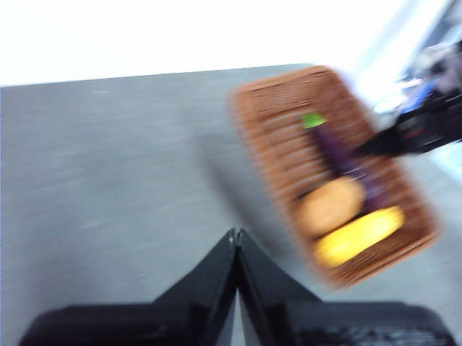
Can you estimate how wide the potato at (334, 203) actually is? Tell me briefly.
The potato at (334, 203): about 56 millimetres.
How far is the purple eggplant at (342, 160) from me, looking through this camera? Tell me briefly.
About 483 millimetres from the camera.
